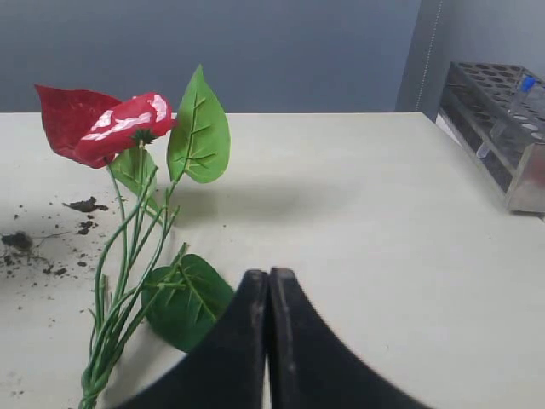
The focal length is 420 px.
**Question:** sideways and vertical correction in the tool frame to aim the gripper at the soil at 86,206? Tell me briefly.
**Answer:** Shift 20.3 centimeters left and 11.4 centimeters down.

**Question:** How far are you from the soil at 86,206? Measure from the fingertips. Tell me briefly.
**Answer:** The gap is 41.0 centimeters.

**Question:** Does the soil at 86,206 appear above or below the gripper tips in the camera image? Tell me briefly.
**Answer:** The soil at 86,206 appears above the gripper tips in the camera image.

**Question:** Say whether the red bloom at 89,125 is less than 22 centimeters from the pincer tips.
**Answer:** No

